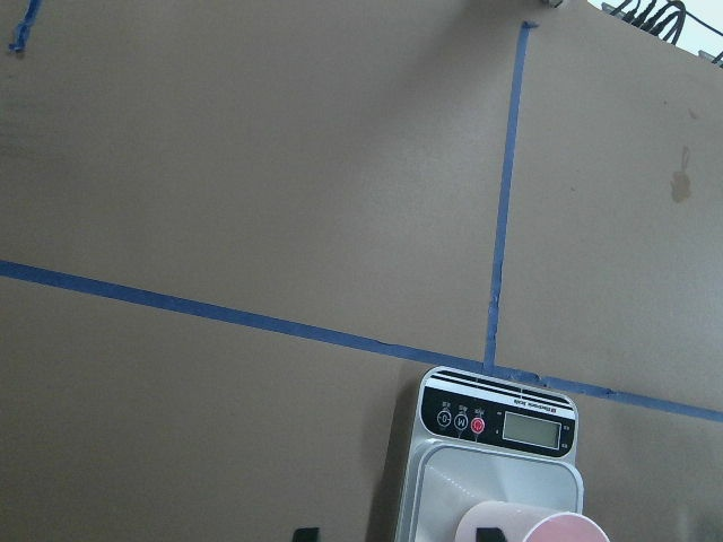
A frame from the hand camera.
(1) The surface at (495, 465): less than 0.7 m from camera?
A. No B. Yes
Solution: B.
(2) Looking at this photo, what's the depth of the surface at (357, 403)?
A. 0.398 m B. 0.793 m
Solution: A.
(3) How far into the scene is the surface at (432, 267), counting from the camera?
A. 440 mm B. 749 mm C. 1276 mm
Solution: A.
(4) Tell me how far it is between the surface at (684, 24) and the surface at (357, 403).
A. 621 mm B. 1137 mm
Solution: A.
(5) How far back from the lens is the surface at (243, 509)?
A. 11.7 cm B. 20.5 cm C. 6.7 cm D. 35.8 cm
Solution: D.
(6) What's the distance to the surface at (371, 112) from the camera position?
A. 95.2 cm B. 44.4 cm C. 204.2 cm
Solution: B.
